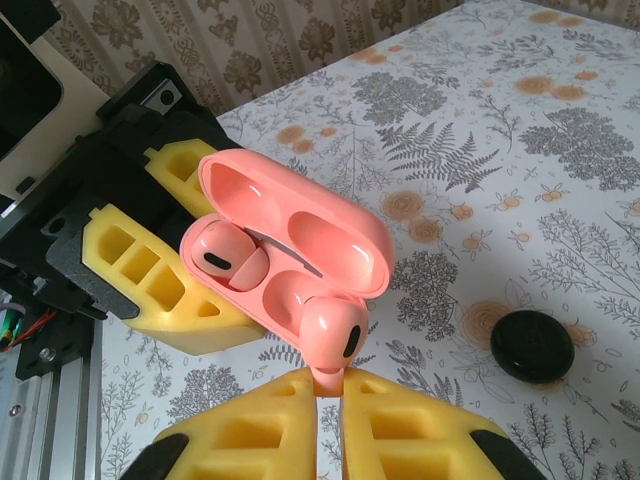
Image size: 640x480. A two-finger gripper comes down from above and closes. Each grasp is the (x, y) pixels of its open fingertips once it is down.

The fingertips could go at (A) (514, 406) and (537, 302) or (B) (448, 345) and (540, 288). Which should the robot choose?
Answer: A

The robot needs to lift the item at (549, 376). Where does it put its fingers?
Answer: [[475, 333], [591, 372]]

